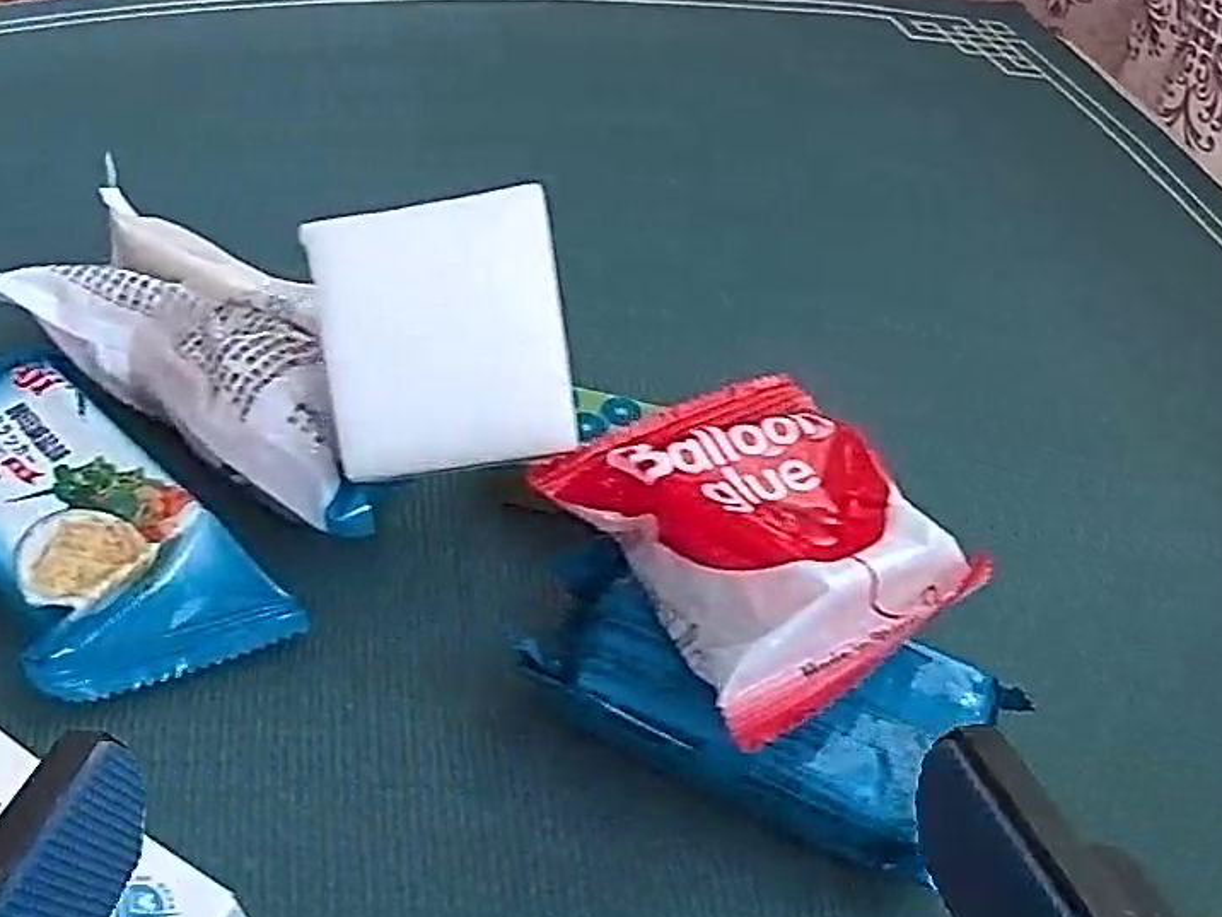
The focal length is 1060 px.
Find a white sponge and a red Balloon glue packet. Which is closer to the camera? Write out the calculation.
White sponge: at (439, 303), depth: about 18.9 cm
Red Balloon glue packet: at (780, 557), depth: about 16.9 cm
Compare the depths: 16.9 < 18.9
Closer: red Balloon glue packet
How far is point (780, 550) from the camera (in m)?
0.170
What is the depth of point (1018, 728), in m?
0.206
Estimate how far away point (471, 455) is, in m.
0.191
